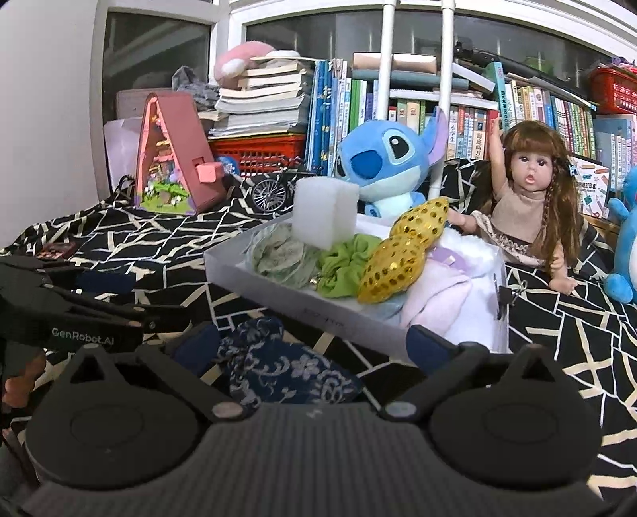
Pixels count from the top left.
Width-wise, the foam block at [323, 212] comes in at 6.2 cm.
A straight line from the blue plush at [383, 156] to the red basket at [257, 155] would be 29.2 cm long.
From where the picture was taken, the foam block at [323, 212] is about 27.5 cm away.
